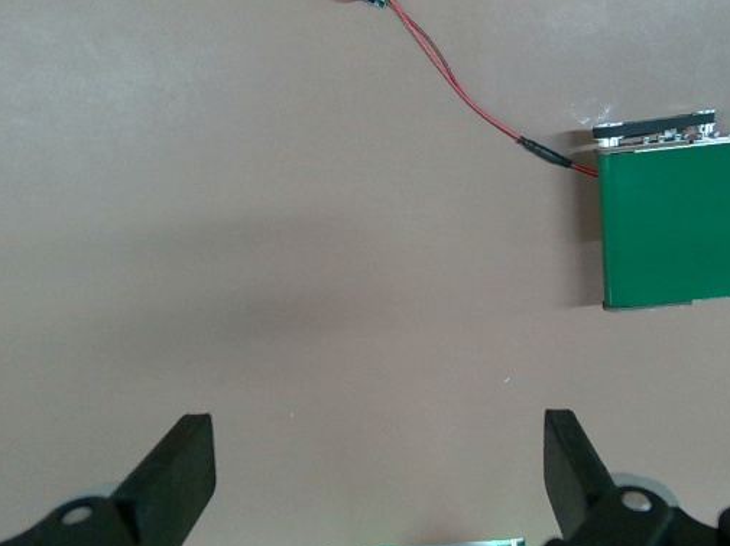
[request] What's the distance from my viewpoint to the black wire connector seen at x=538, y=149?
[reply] That's 57.3 cm.
